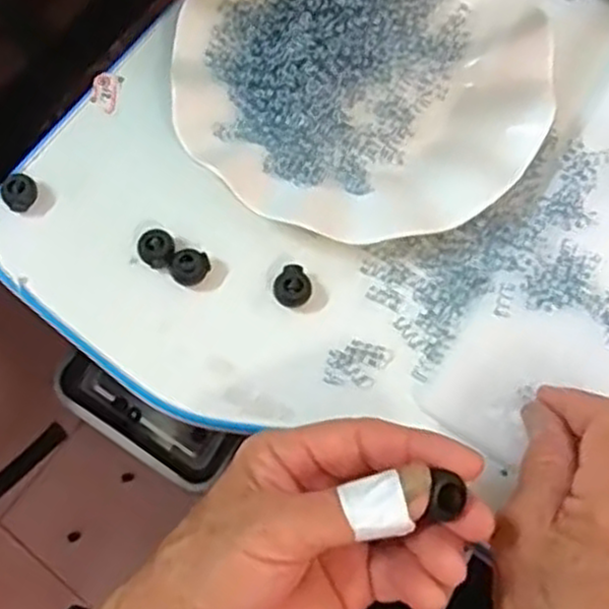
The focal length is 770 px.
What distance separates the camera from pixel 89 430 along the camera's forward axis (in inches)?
38.49

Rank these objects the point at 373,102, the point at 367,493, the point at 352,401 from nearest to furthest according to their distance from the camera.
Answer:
1. the point at 367,493
2. the point at 352,401
3. the point at 373,102

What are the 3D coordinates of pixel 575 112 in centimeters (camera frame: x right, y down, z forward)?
(13.6, -9.9, 41.3)

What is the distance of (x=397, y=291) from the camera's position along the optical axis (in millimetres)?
380

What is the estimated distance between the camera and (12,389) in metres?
0.97

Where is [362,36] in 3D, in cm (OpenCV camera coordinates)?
(2.8, -13.8, 39.8)

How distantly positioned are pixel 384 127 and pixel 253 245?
92mm

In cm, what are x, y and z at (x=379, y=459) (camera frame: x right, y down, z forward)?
(2.7, 5.9, 30.8)

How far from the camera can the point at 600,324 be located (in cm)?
37.2

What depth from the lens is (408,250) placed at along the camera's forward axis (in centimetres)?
38.4

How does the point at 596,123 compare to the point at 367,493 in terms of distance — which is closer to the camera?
the point at 367,493

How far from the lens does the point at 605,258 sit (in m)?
0.38

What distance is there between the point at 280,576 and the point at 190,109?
22.0 centimetres

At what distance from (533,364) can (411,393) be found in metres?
0.06

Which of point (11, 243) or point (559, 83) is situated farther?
point (559, 83)

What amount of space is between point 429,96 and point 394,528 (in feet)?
0.73

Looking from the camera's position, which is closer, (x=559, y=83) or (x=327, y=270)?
(x=327, y=270)

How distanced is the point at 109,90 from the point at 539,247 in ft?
0.75

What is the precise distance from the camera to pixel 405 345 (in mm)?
374

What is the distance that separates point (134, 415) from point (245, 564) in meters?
0.71

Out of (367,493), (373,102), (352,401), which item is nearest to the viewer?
(367,493)

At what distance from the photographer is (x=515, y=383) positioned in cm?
36.6

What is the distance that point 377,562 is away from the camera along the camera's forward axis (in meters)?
0.32
